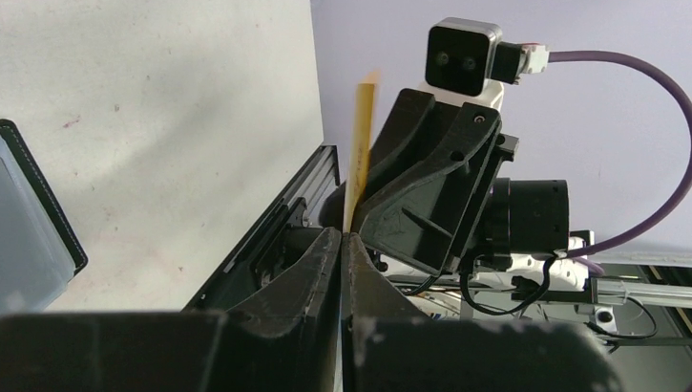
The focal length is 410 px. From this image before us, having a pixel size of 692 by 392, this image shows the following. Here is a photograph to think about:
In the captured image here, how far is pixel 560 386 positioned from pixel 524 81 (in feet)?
2.511

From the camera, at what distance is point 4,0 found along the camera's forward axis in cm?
22.5

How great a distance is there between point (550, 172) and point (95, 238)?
0.744 m

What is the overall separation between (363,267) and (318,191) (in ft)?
2.215

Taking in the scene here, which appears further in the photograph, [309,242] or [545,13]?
[545,13]

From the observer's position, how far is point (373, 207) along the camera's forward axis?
0.576 feet

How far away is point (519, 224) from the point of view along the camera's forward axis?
29.4cm

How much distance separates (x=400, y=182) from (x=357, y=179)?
0.118ft

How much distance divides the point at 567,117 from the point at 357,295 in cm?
75.7

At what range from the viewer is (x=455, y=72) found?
10.43 inches

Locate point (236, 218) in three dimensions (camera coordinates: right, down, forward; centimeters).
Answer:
(-12.7, 2.6, 48.4)

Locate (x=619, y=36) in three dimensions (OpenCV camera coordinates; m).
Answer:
(0.437, -0.253, 0.638)

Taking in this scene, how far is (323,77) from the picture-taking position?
786 mm

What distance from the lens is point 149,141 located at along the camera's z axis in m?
0.339

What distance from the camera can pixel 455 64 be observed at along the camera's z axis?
10.34 inches

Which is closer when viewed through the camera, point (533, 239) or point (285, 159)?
point (533, 239)

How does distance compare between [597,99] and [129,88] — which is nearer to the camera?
[129,88]

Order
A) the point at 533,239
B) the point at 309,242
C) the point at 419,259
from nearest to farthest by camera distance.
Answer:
the point at 419,259 < the point at 533,239 < the point at 309,242

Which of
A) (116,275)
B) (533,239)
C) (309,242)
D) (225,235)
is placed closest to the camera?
(533,239)

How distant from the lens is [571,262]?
0.473 meters

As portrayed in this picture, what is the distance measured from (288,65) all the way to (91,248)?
16.25 inches

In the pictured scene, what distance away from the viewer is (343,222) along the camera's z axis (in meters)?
0.170

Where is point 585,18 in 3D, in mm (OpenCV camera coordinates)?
(381, -281, 637)
